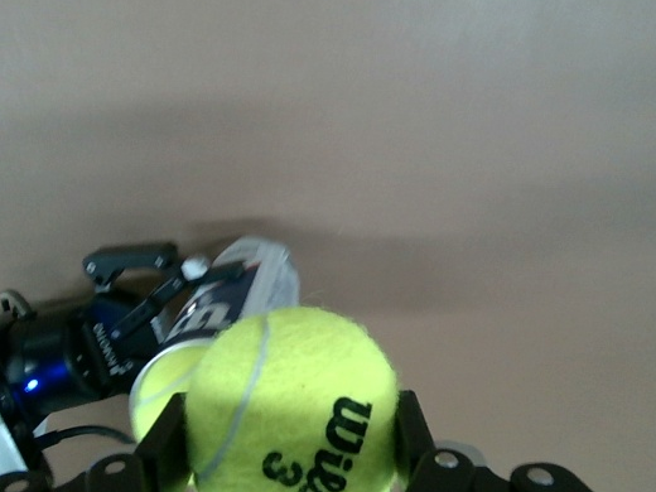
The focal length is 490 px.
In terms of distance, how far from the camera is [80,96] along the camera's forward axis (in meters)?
0.385

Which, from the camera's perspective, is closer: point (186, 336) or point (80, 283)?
point (186, 336)

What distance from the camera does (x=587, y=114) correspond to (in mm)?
397

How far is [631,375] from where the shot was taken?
493 mm

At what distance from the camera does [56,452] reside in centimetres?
50.7

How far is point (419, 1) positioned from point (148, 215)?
0.925ft

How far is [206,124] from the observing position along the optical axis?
395 mm

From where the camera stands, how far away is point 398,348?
477 mm

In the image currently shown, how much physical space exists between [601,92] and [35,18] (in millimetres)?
448

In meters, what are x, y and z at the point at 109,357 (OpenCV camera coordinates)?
(-0.150, 0.076, 0.334)

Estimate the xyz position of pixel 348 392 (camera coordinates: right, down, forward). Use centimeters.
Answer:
(0.5, 3.8, 12.7)

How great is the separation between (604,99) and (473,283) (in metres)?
0.189

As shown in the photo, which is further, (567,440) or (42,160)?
(567,440)

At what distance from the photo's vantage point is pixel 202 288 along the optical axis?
1.088 feet

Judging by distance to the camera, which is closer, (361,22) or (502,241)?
(361,22)

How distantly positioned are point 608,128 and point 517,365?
0.776 ft

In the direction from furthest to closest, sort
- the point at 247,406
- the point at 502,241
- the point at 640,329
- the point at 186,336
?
the point at 640,329
the point at 502,241
the point at 186,336
the point at 247,406

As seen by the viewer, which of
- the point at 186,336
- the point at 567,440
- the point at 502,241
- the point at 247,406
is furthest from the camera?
the point at 567,440

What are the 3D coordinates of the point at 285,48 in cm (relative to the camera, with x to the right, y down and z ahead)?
(-3.3, -15.4, 37.5)

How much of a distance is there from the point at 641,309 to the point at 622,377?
3.06 inches

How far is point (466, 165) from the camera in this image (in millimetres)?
411

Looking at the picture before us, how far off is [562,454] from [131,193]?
51.1cm

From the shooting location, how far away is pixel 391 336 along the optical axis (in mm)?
471
